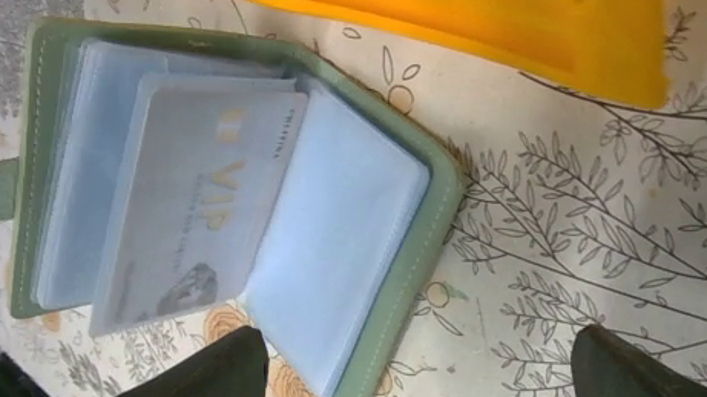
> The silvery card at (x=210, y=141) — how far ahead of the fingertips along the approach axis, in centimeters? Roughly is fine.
7 cm.
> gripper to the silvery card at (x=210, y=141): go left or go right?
Left.
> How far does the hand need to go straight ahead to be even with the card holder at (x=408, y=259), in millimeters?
47 mm.
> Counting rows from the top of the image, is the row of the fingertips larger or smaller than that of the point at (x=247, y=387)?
Smaller.
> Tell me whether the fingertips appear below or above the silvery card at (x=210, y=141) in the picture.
Below.
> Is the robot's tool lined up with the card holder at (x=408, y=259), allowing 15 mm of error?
No.
